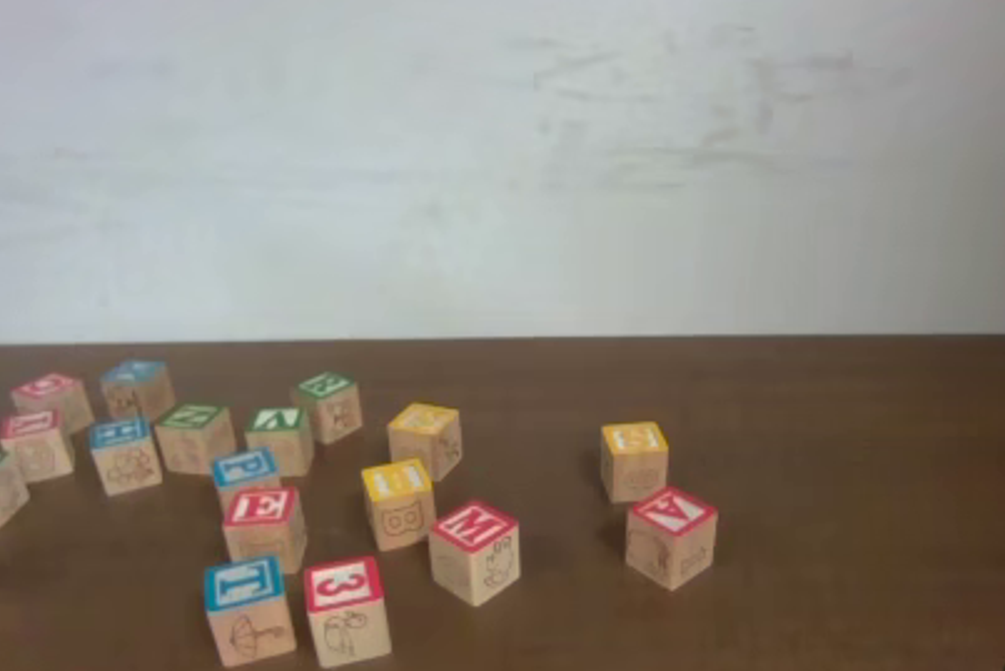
Q1. To avoid crossing, the arm entering from the image's left edge should take which object, the yellow block @ (397, 477) or the pale block @ (669, 520)?
A1. the yellow block

Q2. From the camera's view, which side of the yellow block @ (397, 477) should I push, left or right, to slide it away from the pale block @ (669, 520)?
A2. right

